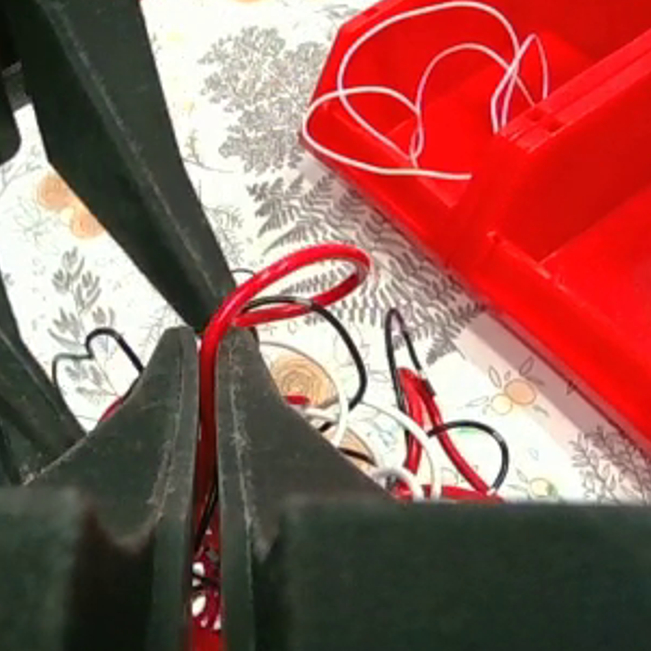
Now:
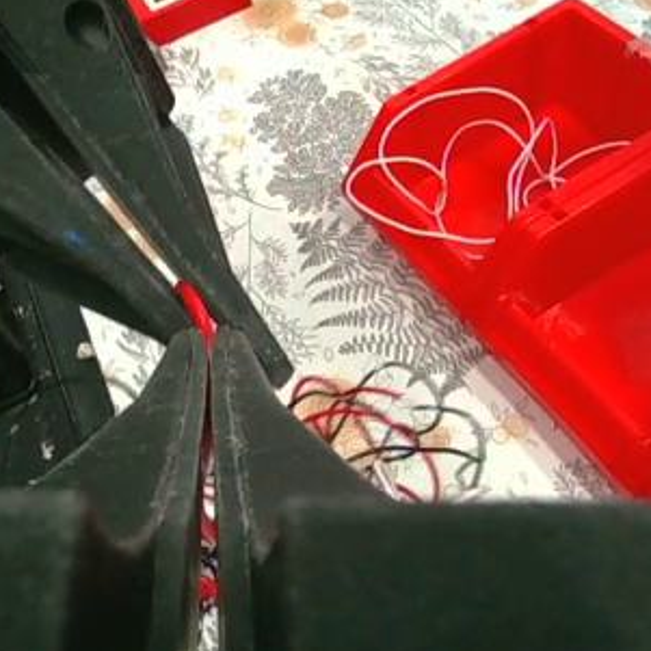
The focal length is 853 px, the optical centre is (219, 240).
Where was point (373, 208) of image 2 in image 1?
[333, 150]
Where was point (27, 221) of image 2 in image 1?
moved
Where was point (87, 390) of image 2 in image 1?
[14, 388]
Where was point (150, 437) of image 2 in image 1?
on the gripper
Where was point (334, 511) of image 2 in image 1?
on the gripper
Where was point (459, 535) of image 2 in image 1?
on the gripper
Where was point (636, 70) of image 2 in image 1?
out of view
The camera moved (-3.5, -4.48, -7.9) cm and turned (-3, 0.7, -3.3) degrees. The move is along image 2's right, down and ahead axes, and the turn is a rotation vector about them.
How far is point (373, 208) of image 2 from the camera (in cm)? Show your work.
In image 1: (333, 150)
Lens distortion: small
Corrected for the turn = (333, 150) rotated by (3, -0.7, 3.3) degrees = (329, 111)
Disparity in y = 111 - 208 = -97 px
Pixels from centre = 111 - 240 = -129 px
Depth = (focal length * move down - pixels from centre * move ahead) / disparity = (853 * (-4.48) - (-129) * (-7.9)) / (-97) = (-3821.44 - 1019.1) / (-97) = -4840.54 / (-97) = 49.9 cm
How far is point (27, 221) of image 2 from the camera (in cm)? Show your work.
In image 1: it moved, so can't triangulate
Depth: about 15.7 cm
